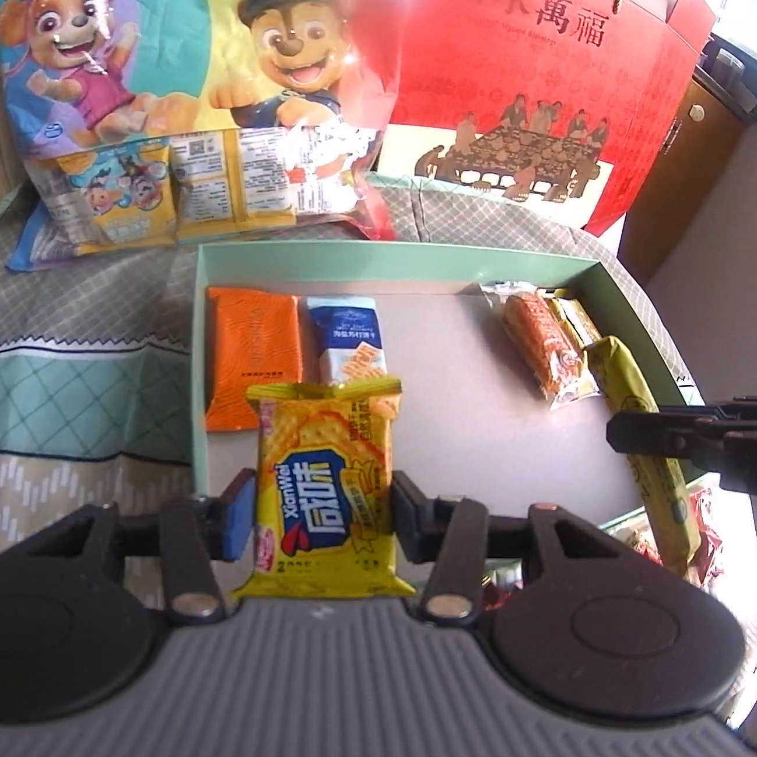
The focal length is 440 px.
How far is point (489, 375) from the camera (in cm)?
32.8
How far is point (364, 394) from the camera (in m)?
0.148
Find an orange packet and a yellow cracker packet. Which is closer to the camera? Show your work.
Orange packet: pixel (256, 346), depth ~ 29.0 cm
Yellow cracker packet: pixel (324, 533), depth ~ 13.1 cm
Compare the depths: 13.1 < 29.0
Closer to the camera: yellow cracker packet
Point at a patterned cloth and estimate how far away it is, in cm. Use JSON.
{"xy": [46, 391], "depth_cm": 26.9}
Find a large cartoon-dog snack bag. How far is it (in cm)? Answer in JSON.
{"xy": [159, 119], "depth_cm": 28.4}
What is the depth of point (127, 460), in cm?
24.5
